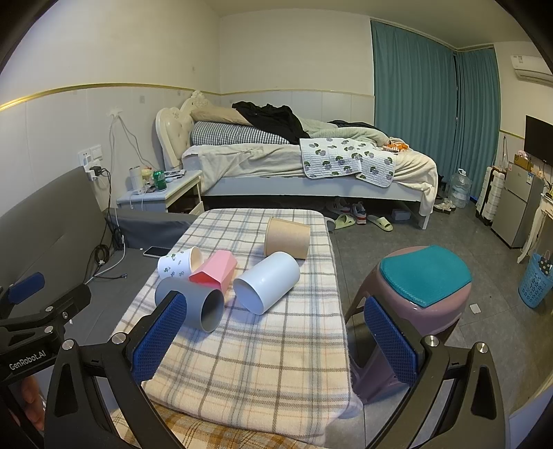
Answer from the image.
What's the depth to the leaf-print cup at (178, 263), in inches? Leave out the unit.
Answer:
14.3
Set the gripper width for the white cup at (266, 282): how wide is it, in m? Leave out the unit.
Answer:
0.066
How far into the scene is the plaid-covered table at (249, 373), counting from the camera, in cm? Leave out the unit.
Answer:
24.0
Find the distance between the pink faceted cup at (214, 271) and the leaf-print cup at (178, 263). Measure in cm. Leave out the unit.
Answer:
8.1
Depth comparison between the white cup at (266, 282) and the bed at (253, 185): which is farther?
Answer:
bed
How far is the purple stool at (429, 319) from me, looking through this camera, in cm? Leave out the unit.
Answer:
35.7
